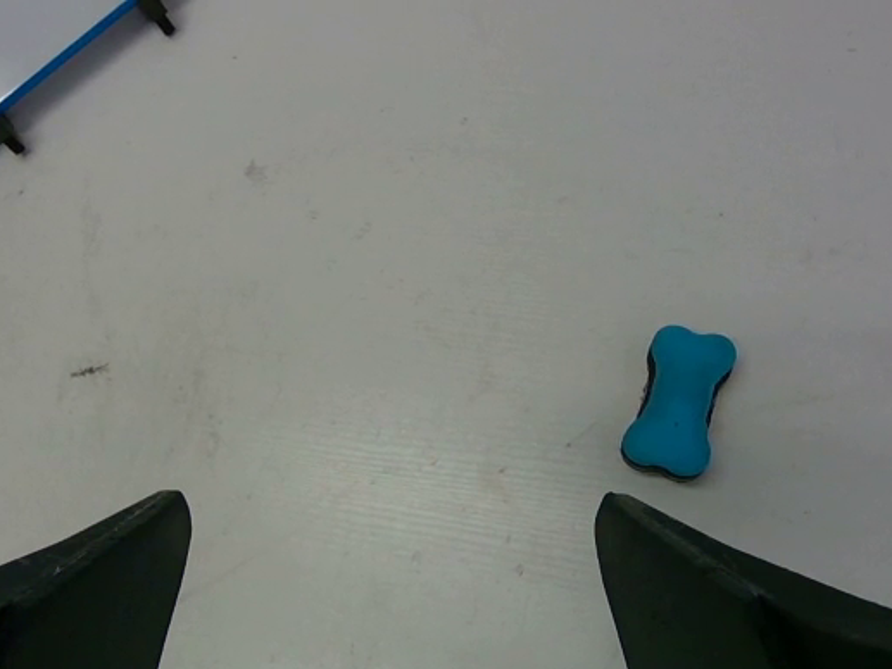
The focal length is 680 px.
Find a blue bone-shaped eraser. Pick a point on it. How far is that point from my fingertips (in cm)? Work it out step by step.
Where the fingertips would meet: pixel (378, 497), depth ≈ 14.9 cm
Blue bone-shaped eraser: pixel (665, 440), depth ≈ 31.2 cm
Forward = object depth - fingertip depth = 31.2 - 14.9 = 16.3 cm
Right of the fingertips ≈ 12.9 cm
Down from the fingertips ≈ -0.5 cm
Total distance = sqrt(forward^2 + right^2 + down^2) = sqrt(16.3^2 + 12.9^2 + (-0.5)^2) = 20.8 cm
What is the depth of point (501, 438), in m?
0.354
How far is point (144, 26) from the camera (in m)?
0.512
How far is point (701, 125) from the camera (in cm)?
37.0
